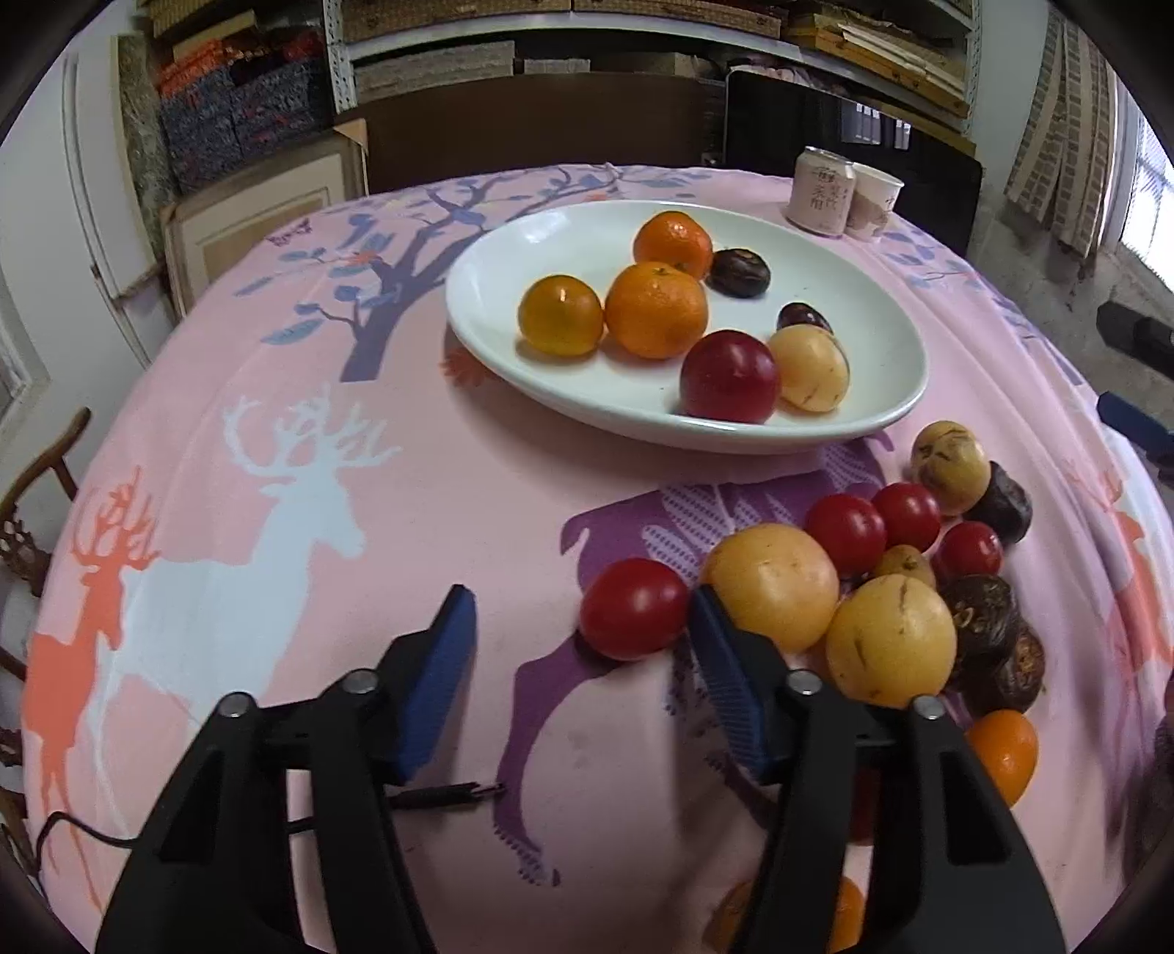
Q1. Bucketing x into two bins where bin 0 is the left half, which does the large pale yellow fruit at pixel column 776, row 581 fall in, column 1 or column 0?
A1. Column 1.

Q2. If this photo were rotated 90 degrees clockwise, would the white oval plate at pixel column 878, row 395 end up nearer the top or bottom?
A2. Bottom.

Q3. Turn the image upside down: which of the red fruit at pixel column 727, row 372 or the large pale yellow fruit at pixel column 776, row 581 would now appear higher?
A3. The large pale yellow fruit.

